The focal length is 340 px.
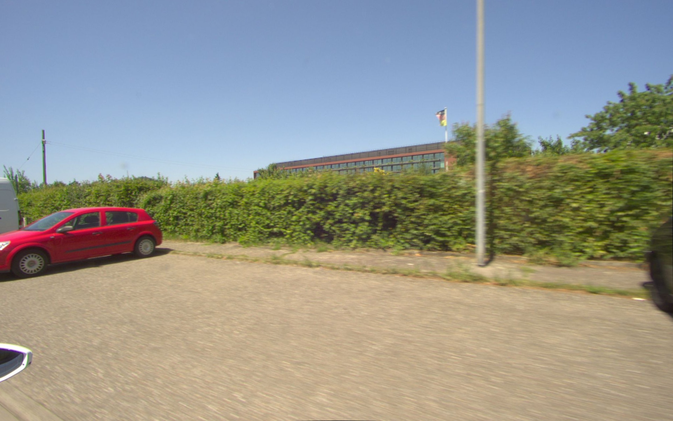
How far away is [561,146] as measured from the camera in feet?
113

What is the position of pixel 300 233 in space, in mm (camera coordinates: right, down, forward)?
(-1063, 458, 10023)

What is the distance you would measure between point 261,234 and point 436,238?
17.8ft

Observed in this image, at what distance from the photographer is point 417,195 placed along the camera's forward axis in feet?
28.6

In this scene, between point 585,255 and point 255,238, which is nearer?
point 585,255

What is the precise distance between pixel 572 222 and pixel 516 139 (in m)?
3.87

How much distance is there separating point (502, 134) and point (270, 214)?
22.7 ft

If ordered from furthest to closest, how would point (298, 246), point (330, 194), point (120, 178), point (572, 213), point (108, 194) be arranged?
point (108, 194) > point (120, 178) > point (298, 246) > point (330, 194) > point (572, 213)

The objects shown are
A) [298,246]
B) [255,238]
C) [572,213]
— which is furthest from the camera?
[255,238]

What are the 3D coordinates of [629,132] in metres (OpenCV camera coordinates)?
(12.49, -3.44, 14.68)

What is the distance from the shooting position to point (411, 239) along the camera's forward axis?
842 cm

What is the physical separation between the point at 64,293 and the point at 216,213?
594 cm

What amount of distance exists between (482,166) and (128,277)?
7490mm

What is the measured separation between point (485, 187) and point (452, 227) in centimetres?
114

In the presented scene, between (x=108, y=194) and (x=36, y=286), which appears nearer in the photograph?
(x=36, y=286)

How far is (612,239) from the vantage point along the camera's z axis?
259 inches

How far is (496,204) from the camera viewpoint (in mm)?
7187

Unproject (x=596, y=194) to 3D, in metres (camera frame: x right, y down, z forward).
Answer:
(5.46, -0.44, 7.26)

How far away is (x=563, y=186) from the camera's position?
6.75 meters

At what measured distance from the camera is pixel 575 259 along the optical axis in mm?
6487

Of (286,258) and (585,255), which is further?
(286,258)

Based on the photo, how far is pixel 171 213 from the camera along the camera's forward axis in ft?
43.0

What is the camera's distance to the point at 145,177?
49.5ft
